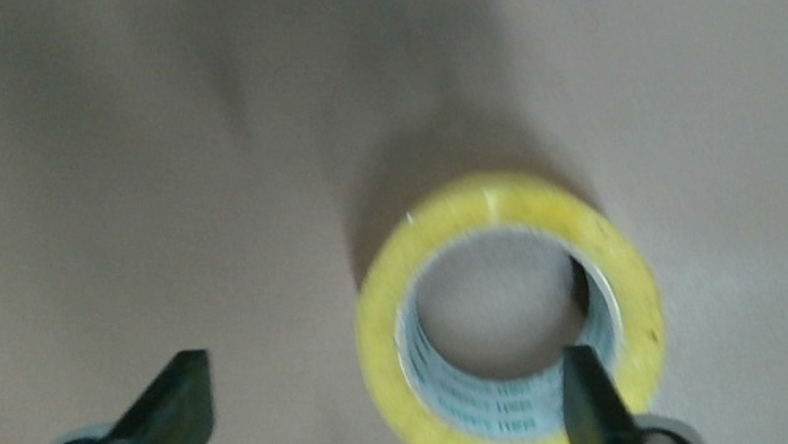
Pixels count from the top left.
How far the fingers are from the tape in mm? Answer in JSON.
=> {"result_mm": 91}
